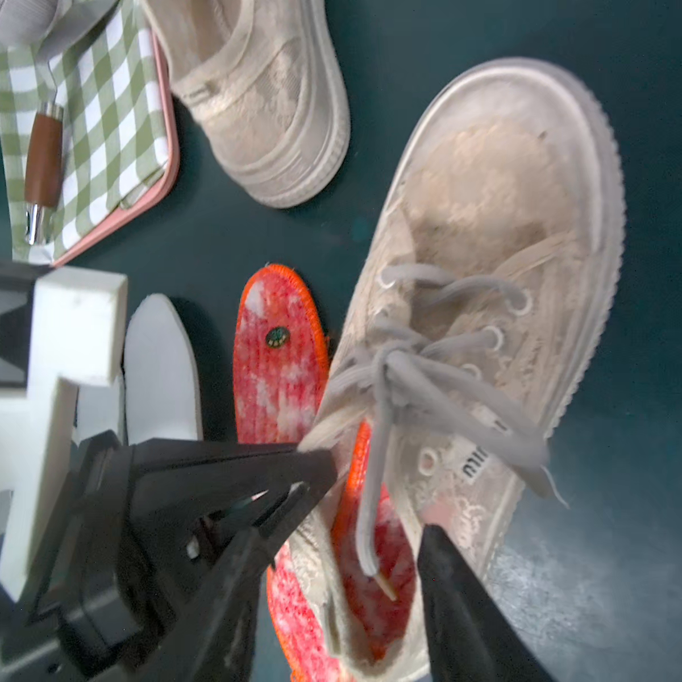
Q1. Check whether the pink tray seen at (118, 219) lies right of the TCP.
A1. no

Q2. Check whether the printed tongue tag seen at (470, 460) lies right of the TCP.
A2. yes

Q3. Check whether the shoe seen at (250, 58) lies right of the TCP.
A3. no

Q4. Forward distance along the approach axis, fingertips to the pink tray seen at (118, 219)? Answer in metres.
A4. around 0.265 m

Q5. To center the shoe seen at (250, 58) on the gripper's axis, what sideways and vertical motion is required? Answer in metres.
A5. left 0.038 m, up 0.117 m

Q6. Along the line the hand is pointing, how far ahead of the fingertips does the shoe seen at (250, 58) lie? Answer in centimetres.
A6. around 15.3 cm

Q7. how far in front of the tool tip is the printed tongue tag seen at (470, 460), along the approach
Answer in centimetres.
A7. around 4.0 cm

